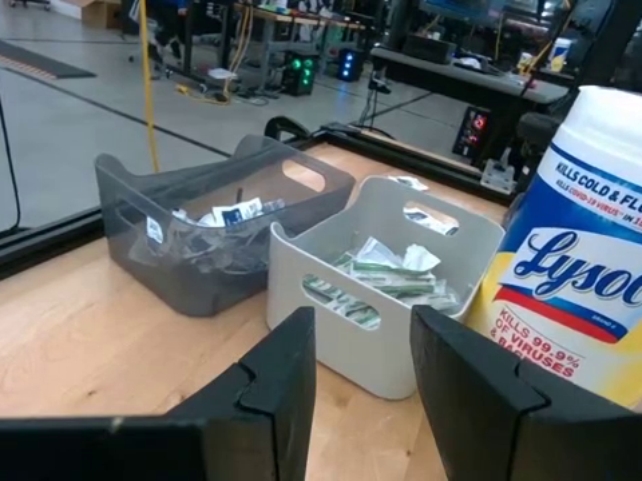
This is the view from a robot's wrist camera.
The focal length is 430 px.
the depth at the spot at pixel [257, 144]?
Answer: The z-distance from the camera to the spot at pixel [257, 144] is 45.4 cm.
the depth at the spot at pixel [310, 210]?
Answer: The z-distance from the camera to the spot at pixel [310, 210] is 35.6 cm.
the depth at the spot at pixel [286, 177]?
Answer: The z-distance from the camera to the spot at pixel [286, 177] is 45.7 cm.
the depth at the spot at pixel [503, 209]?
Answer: The z-distance from the camera to the spot at pixel [503, 209] is 68.4 cm.
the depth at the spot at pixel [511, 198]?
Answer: The z-distance from the camera to the spot at pixel [511, 198] is 70.2 cm.
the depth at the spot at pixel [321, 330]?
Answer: The z-distance from the camera to the spot at pixel [321, 330] is 28.8 cm.
